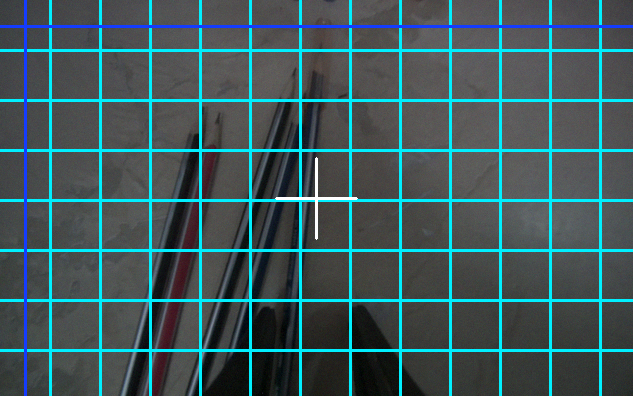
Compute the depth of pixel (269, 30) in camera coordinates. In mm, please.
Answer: 134 mm
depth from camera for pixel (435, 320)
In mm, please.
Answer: 96 mm
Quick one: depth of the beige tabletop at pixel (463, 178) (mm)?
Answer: 105 mm
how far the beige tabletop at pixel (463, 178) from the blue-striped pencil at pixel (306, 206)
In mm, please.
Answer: 75 mm
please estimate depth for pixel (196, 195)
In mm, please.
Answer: 114 mm
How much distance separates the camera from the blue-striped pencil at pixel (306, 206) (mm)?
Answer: 107 mm
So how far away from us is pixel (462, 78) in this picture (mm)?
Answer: 114 mm
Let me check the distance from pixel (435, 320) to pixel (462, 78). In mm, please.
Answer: 110 mm
